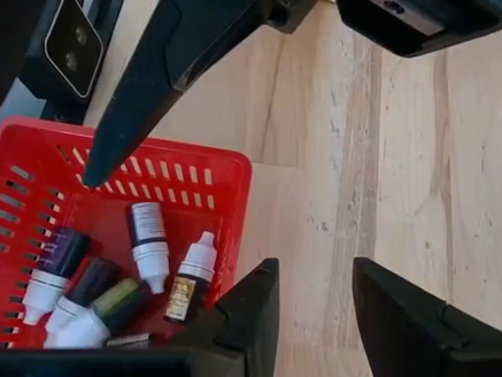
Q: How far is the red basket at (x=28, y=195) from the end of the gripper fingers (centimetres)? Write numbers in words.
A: fifteen centimetres
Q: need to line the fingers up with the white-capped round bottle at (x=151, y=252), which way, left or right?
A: left
